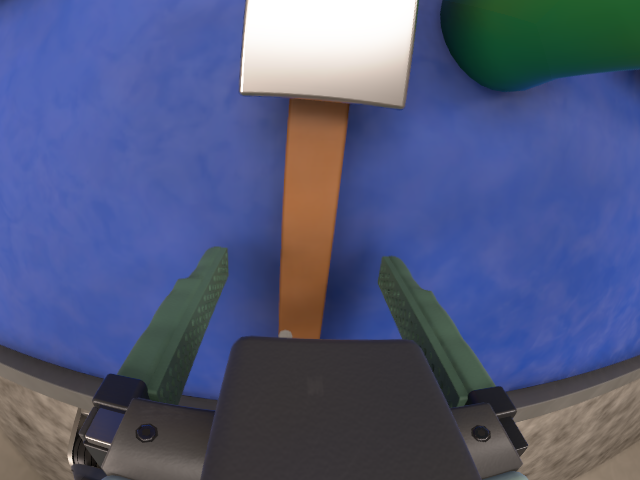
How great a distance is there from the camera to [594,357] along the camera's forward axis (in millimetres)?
298

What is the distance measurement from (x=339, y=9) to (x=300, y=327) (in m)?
0.16

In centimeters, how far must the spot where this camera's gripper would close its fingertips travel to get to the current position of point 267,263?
6.0

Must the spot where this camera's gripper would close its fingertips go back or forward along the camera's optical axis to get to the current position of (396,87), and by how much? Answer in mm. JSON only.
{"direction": "back", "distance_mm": 67}

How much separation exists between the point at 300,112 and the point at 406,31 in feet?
0.18

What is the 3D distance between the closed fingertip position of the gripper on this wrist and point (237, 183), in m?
0.07

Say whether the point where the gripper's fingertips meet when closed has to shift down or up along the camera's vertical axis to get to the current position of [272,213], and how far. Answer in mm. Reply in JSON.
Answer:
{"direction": "up", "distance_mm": 31}

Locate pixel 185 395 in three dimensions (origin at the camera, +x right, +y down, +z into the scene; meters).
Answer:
(-0.132, 0.152, 0.268)

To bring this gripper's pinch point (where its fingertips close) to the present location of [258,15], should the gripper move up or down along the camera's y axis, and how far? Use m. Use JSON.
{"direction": "up", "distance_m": 0.089}

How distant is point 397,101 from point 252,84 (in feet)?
0.17

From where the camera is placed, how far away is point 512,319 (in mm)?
255

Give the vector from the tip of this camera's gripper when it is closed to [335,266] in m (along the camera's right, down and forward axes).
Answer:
(0.019, 0.005, 0.056)

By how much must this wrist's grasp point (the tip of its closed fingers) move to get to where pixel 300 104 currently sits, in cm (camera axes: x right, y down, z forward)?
(0.0, -7.1, -4.2)

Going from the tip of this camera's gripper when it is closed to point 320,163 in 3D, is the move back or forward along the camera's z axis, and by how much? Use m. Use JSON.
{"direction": "back", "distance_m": 0.029}

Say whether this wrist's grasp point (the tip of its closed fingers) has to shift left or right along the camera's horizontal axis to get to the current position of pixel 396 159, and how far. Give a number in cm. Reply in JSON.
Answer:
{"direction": "right", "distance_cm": 5.8}

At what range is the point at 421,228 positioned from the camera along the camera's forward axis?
21.7 centimetres

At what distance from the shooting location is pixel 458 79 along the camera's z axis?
0.18 m

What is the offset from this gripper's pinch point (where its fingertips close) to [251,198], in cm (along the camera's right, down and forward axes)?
(-3.6, -4.1, 3.5)

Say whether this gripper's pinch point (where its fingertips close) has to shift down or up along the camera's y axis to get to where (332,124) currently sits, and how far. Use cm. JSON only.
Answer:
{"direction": "up", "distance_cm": 6.3}

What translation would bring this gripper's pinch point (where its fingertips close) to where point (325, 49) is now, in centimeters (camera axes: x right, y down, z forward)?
(1.0, -7.8, -7.4)
